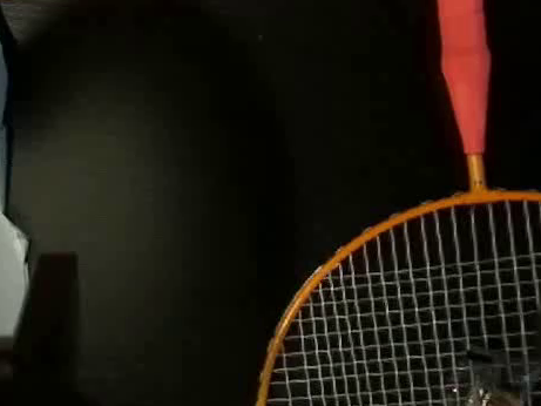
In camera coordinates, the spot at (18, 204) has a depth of 544 millimeters.
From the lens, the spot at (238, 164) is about 538 millimeters away.
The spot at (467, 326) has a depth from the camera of 541 millimeters.
